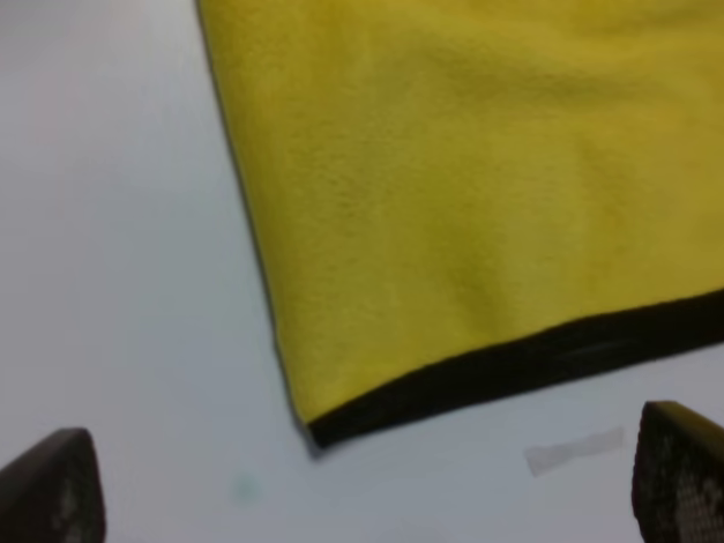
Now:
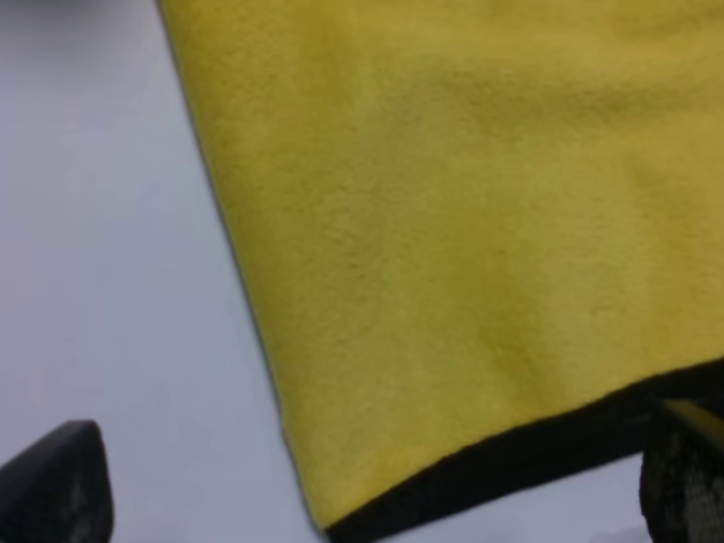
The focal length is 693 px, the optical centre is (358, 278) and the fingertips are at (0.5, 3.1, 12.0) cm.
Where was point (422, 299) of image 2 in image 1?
[400, 239]
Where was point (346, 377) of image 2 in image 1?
[334, 298]
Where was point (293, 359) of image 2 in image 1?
[290, 279]
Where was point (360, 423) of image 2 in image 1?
[343, 338]
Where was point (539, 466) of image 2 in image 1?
[488, 387]
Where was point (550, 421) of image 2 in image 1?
[498, 347]
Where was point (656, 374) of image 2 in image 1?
[586, 316]
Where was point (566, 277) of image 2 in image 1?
[520, 230]
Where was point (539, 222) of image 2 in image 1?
[501, 182]
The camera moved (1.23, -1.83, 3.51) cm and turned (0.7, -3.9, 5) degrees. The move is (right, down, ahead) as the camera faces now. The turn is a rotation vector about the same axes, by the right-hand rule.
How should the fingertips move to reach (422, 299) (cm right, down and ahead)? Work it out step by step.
In image 1: (400, 239)
Lens distortion: small
Without the rotation = (400, 239) rotated by (-0.7, 3.9, -5) degrees = (444, 242)
Disparity in y = 242 - 299 = -57 px
Pixels from centre = 242 - 278 = -36 px
Depth = (focal length × move down - pixels from centre × move ahead) / disparity = (693 × (-1.83) - (-36) × 3.51) / (-57) = (-1268.19 - (-126.36)) / (-57) = -1141.83 / (-57) = 20.0 cm
Right of the camera = (x - centre x) × depth / focal length = (422 - 358) × 20.0 / 693 = 1.8 cm
Down from the camera = (y - centre y) × depth / focal length = (299 - 278) × 20.0 / 693 = 0.6 cm
Offset = (right, down, depth) - fingertips = (1.8, 0.6, 20.0) - (0.5, 3.1, 12.0) = (1.3, -2.5, 8.0) cm
Between the fingers? no
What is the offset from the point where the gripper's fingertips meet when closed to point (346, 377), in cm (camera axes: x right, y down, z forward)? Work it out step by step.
In image 1: (334, 298)
Lens distortion: small
Without the rotation = (334, 298) rotated by (-0.7, 3.9, -5) degrees = (383, 306)
Disparity in y = 306 - 377 = -71 px
Pixels from centre = 306 - 278 = 28 px
Depth = (focal length × move down - pixels from centre × move ahead) / disparity = (693 × (-1.83) - 28 × 3.51) / (-71) = (-1268.19 - 98.28) / (-71) = -1366.47 / (-71) = 19.2 cm
Right of the camera = (x - centre x) × depth / focal length = (346 - 358) × 19.2 / 693 = -0.3 cm
Down from the camera = (y - centre y) × depth / focal length = (377 - 278) × 19.2 / 693 = 2.7 cm
Offset = (right, down, depth) - fingertips = (-0.3, 2.7, 19.2) - (0.5, 3.1, 12.0) = (-0.8, -0.4, 7.2) cm
Between the fingers? no
